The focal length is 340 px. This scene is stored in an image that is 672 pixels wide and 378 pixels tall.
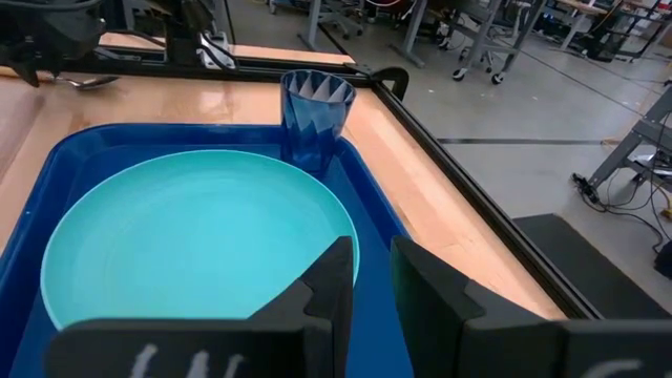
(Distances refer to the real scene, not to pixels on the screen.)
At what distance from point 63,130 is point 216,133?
175 mm

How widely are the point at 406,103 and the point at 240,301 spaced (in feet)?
8.708

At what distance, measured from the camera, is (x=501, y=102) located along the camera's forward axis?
3.237 metres

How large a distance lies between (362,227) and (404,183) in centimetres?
12.2

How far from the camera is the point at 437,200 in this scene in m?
0.461

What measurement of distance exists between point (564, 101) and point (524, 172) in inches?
79.96

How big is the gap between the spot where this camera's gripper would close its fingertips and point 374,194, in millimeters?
296

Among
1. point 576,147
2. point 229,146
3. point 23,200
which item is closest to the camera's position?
point 23,200

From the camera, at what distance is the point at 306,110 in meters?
0.374

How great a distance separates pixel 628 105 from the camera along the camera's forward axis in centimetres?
407.2

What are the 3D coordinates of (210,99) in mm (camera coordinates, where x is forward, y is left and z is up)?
(536, 200, 144)

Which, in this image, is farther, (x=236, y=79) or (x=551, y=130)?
(x=551, y=130)

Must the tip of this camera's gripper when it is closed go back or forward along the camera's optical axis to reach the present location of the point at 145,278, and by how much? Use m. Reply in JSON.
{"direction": "forward", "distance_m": 0.167}

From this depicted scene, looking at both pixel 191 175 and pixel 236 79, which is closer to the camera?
pixel 191 175

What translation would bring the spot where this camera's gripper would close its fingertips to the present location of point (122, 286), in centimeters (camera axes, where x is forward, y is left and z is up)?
(15.6, 18.0, -5.7)

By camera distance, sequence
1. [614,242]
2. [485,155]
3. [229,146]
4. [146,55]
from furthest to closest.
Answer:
1. [485,155]
2. [614,242]
3. [146,55]
4. [229,146]

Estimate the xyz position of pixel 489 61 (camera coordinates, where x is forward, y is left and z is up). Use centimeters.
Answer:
(380.0, -171.8, 145.3)

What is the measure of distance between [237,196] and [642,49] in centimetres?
677.7

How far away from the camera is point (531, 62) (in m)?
4.678

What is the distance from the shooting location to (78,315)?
22.8 cm

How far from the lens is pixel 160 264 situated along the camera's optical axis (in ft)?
0.950

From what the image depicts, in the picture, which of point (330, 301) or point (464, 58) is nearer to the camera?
point (330, 301)

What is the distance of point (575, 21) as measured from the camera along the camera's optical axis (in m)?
4.927

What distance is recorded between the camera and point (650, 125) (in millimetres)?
2050

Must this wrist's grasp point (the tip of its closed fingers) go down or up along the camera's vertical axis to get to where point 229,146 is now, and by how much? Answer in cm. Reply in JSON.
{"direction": "up", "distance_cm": 7.8}

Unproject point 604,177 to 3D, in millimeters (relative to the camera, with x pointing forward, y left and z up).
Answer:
(2273, -1805, 85)

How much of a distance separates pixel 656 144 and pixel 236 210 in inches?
105.27
